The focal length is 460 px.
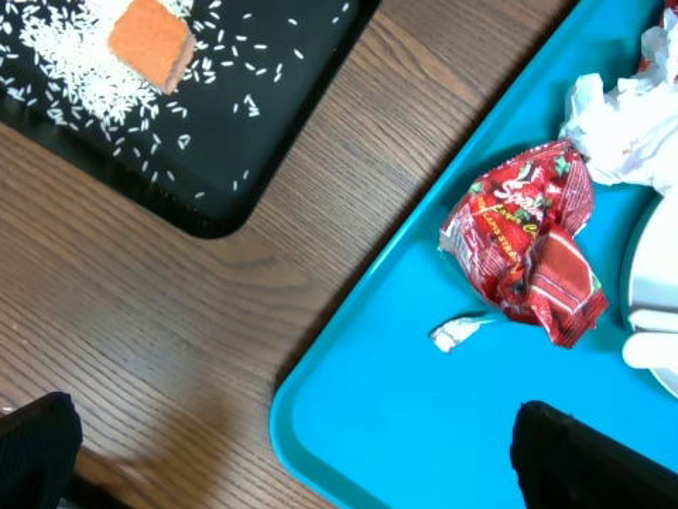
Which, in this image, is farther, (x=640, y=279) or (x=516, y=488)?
(x=516, y=488)

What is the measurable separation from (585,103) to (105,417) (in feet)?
1.177

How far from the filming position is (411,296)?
0.306 metres

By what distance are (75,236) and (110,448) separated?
0.146 m

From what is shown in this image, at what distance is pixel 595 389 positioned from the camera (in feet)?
1.090

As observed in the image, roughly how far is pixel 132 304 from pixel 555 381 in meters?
0.291

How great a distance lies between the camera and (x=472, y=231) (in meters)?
0.292

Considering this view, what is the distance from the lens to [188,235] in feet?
0.939

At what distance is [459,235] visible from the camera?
28.4 cm

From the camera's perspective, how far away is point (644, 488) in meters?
0.066

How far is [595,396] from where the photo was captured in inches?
13.11

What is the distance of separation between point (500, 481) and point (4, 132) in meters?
0.404

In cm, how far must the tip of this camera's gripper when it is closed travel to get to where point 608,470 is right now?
5.5

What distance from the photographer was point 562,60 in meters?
0.296

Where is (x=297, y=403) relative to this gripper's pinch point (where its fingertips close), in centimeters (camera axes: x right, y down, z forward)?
(-1.9, 6.6, 21.1)

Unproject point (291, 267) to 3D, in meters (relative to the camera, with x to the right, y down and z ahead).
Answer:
(-0.031, 0.009, 0.297)

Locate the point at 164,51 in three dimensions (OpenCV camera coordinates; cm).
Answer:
(-9.7, -11.3, 24.6)

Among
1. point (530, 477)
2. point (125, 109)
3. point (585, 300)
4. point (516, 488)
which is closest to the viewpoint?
point (530, 477)

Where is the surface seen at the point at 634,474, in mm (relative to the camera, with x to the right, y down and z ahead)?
(42, 31, 68)

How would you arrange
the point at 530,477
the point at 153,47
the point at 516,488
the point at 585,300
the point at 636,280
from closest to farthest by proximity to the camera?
the point at 530,477, the point at 153,47, the point at 585,300, the point at 636,280, the point at 516,488

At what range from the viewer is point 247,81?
0.904 feet

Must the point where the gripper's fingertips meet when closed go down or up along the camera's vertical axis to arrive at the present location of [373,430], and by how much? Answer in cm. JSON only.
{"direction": "down", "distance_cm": 8.7}

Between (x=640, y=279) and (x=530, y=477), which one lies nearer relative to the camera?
(x=530, y=477)

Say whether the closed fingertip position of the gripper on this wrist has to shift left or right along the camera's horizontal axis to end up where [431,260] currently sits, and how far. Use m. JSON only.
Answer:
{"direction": "right", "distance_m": 0.069}

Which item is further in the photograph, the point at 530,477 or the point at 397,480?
the point at 397,480

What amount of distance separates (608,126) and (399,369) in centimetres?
19.2

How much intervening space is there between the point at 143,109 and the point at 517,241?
9.50 inches
